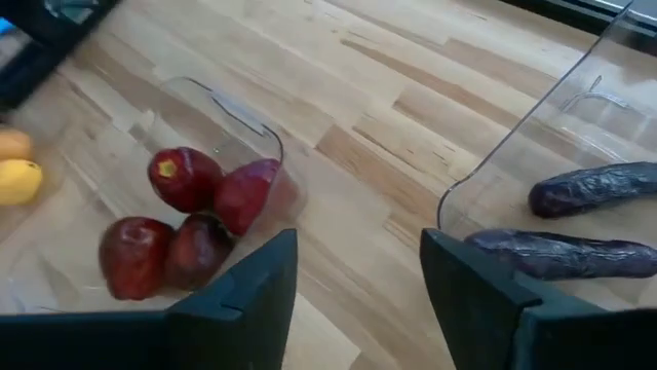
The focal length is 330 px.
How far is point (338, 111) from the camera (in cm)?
40.0
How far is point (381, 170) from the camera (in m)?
0.365
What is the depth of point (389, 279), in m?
0.328
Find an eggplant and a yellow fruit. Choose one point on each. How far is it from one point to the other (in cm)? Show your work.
Eggplant: at (550, 256), depth ≈ 27.1 cm
Yellow fruit: at (22, 175), depth ≈ 44.3 cm
Gap in the image plane ≈ 60.1 cm
Depth gap = 44.3 - 27.1 = 17.2 cm
Distance = √(gap in the image plane² + depth gap²) = √(60.1² + 17.2²) = 62.5 cm
